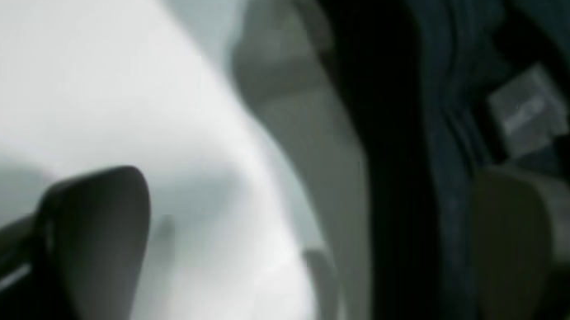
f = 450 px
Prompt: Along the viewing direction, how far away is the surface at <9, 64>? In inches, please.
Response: 5.7 inches, roughly.

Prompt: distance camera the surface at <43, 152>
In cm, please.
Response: Close to 14.3 centimetres.

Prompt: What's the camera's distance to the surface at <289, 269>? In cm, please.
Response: Close to 15.5 centimetres.

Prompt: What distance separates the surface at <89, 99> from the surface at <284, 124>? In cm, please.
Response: ~6.4 centimetres

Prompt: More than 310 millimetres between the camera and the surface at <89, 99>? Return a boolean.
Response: False

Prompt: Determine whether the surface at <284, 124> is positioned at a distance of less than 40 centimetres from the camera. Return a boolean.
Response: True

